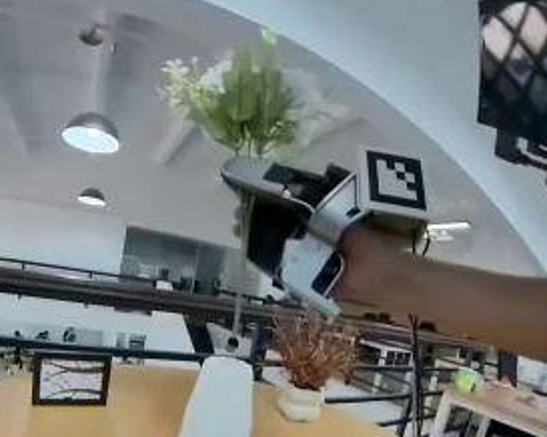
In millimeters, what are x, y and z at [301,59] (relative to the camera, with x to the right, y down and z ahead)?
(142, -695, 1370)

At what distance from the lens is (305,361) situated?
600 mm

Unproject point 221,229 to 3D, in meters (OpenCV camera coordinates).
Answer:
(-1.044, 0.203, 6.236)

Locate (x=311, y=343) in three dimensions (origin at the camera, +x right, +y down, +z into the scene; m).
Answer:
(0.090, 0.258, 0.617)

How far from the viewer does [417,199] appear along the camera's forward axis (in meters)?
0.279

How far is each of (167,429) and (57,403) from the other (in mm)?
210

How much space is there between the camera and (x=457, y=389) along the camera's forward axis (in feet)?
4.281

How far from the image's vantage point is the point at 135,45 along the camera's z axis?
3001 mm

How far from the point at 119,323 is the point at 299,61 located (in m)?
5.248

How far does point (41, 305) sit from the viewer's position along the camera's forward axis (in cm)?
417.5

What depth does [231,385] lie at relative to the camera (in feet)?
0.784

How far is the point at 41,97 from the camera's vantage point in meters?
3.367

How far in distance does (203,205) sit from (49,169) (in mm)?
2953

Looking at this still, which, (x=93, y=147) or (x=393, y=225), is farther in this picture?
(x=93, y=147)

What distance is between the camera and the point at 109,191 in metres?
5.034

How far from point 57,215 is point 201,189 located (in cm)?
278.1

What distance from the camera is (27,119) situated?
3699 mm

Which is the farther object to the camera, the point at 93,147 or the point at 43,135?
the point at 43,135

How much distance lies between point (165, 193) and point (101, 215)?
50.67 inches

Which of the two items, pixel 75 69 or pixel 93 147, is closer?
pixel 93 147

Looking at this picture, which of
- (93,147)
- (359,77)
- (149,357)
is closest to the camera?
(149,357)

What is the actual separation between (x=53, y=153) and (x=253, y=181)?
18.618 feet

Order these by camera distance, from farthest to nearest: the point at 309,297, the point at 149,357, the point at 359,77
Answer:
the point at 359,77
the point at 149,357
the point at 309,297
